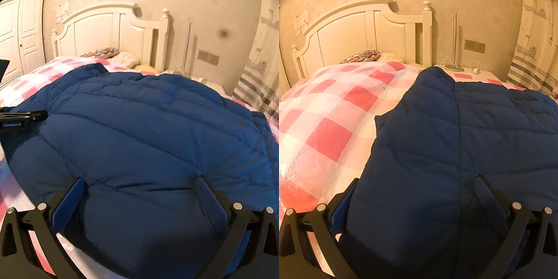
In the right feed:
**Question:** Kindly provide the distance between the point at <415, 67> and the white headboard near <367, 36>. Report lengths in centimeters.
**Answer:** Around 82.1 cm, point to point.

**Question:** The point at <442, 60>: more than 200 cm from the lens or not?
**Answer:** no

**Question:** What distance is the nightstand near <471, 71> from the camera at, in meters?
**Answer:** Somewhere near 0.879 m.

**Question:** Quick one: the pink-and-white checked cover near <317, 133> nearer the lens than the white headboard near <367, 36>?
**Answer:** yes

